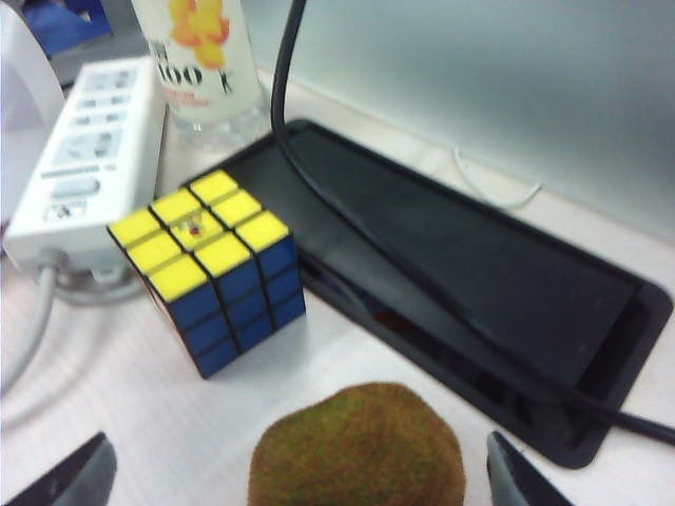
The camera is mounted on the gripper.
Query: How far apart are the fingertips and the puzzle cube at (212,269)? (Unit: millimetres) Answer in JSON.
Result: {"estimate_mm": 100}
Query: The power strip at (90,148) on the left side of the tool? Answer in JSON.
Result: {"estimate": true}
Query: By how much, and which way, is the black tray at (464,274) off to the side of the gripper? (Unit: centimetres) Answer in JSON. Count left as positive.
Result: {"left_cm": -6.6}
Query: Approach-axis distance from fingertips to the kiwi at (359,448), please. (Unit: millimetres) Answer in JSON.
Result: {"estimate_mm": 27}
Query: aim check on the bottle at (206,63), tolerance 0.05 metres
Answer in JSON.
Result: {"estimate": false}
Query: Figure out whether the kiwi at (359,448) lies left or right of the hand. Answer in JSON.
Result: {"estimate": "right"}
